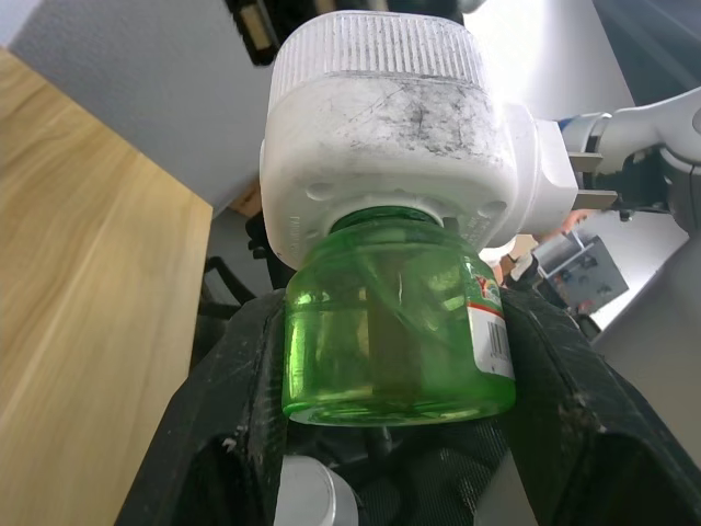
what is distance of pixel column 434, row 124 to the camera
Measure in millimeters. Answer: About 81 mm
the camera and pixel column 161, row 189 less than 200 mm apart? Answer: No
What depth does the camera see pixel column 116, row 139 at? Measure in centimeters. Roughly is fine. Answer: About 47 cm
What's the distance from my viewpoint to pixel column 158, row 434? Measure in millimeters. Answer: About 61 mm
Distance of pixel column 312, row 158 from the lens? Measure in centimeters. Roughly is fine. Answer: About 8 cm
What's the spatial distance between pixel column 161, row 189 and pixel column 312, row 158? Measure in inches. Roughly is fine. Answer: About 18 in
